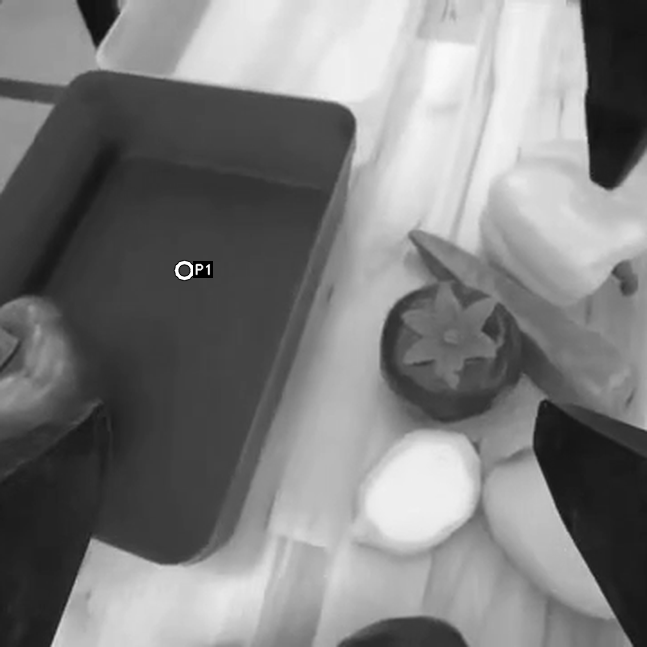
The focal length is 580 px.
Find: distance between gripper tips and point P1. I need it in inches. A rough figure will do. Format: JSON {"result_in": 11}
